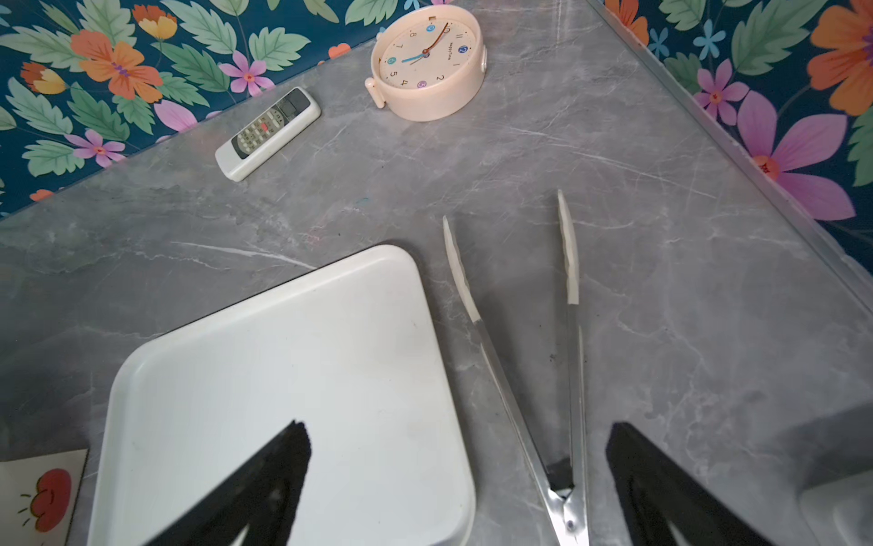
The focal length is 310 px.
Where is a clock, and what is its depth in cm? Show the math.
Location: (428, 58)
Endpoints: (373, 49), (483, 75)
Span in the image = √((483 − 373)² + (75 − 49)²) = 113 px
True span ≈ 12.9 cm
Distance = focal length × true span ÷ span in the image = 310 × 12.9 ÷ 113 = 35.4 cm
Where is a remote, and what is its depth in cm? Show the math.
Location: (289, 116)
Endpoints: (222, 170), (312, 98)
Span in the image = √((312 − 222)² + (170 − 98)²) = 115 px
True span ≈ 13.4 cm
Distance = focal length × true span ÷ span in the image = 310 × 13.4 ÷ 115 = 36.1 cm
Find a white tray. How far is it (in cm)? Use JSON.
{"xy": [323, 353], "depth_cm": 26.4}
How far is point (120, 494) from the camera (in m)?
0.258
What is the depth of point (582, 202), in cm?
27.0
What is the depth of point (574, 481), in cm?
20.1
